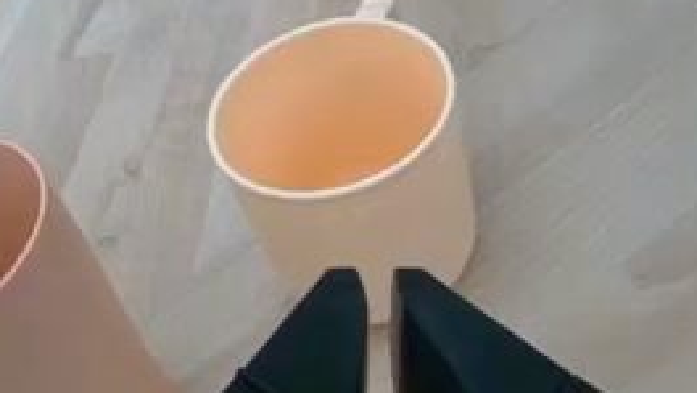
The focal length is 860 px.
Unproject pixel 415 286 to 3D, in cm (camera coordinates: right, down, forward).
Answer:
(0.8, 1.0, 10.1)

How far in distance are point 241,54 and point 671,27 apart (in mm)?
254

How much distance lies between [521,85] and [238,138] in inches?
6.08

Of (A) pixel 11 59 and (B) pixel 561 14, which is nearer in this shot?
(B) pixel 561 14

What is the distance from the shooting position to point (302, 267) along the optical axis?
29.9cm

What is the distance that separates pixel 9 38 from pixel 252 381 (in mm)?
597

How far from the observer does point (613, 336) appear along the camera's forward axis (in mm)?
311

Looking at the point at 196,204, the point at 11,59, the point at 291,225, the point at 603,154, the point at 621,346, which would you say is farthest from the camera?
the point at 11,59

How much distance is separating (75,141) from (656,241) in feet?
1.120

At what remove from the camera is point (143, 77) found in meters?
0.541

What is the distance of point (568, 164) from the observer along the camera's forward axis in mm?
365

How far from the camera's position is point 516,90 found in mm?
399

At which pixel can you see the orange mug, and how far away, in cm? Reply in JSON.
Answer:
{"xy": [341, 156], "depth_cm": 34.6}

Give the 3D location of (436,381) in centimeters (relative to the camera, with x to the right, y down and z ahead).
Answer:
(0.8, 1.8, 8.3)

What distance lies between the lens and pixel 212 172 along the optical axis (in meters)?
0.472

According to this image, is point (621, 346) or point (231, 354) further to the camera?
point (231, 354)

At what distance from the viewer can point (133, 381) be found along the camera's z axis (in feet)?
0.939

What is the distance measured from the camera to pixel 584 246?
13.28 inches
